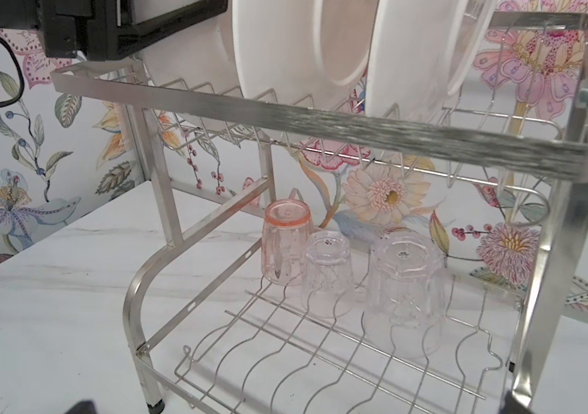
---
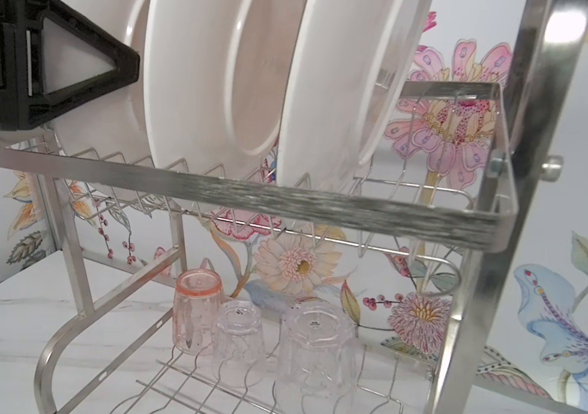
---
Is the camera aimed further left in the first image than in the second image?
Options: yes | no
yes
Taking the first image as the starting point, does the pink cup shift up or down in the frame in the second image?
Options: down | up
down
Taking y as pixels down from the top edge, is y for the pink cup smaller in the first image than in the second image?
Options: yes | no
yes
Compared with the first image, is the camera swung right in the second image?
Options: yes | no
yes
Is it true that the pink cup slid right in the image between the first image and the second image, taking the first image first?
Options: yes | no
no
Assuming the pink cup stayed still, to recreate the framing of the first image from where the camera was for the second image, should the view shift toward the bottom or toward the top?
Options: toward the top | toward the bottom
toward the bottom
